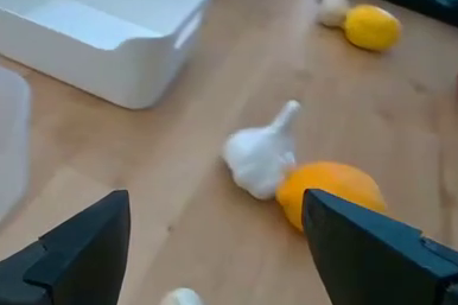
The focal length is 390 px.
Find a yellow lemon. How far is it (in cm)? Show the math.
Position in the image: (371, 26)
Endpoints: (345, 19), (399, 37)
Span in the image = √((399 − 345)² + (37 − 19)²) = 57 px
Real span ≈ 6.7 cm
Depth = focal length × real span ÷ span in the image = 390 × 6.7 ÷ 57 = 45.8 cm
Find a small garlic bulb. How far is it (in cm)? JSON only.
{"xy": [335, 4], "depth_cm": 48.7}
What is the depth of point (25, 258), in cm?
6.7
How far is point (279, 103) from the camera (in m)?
0.381
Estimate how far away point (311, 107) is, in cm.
38.7
